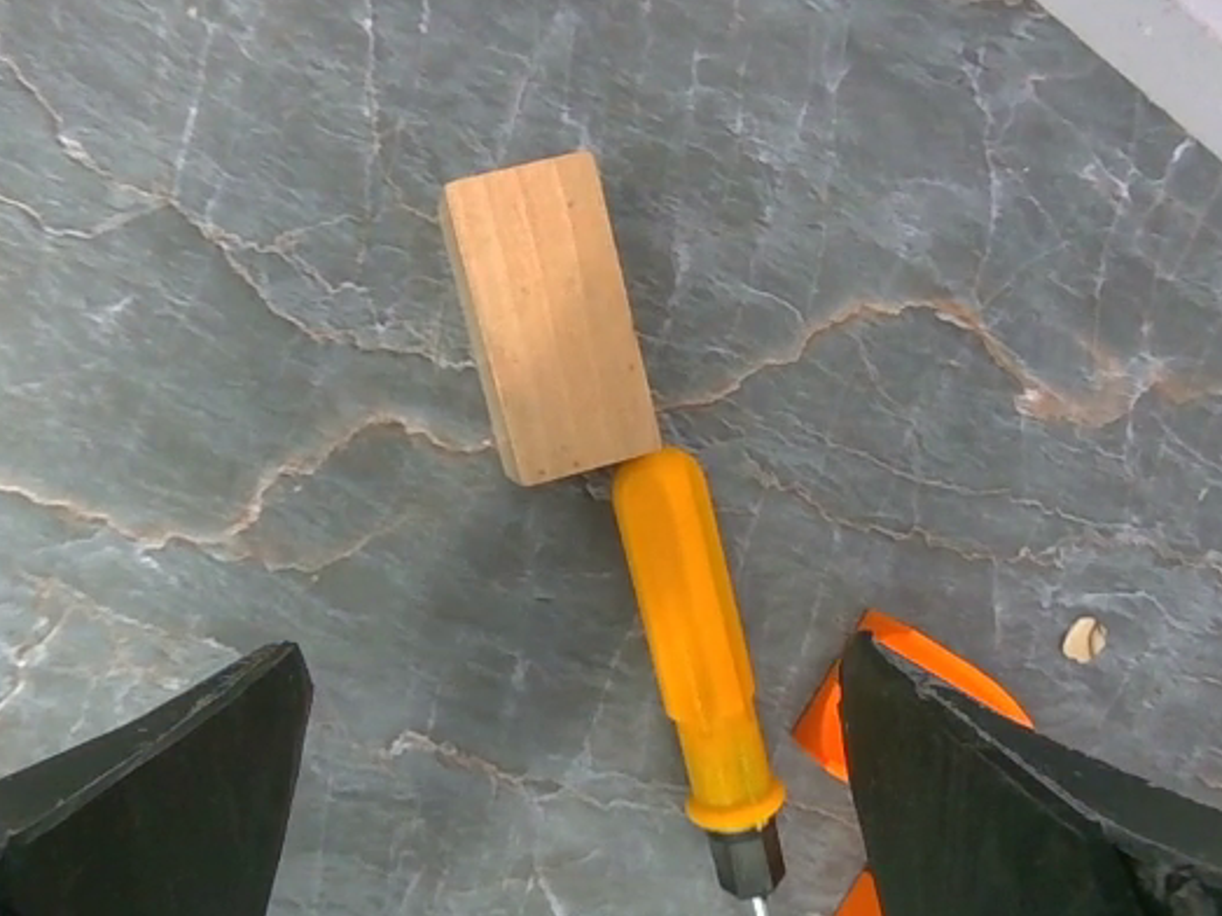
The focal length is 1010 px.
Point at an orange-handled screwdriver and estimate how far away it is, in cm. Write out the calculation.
Location: (695, 641)
Edge pixels: (688, 775), (768, 756)
Size in the image = sqrt((768 - 688)^2 + (775 - 756)^2) = 82 px
True size ≈ 1.6 cm
Distance from the camera = focal length * true size / size in the image = 1010 * 1.6 / 82 = 19.7 cm
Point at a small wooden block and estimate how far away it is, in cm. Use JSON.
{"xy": [547, 314], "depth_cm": 16.4}
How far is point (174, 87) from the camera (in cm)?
17.1
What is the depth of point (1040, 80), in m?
0.201
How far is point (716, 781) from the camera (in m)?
0.191
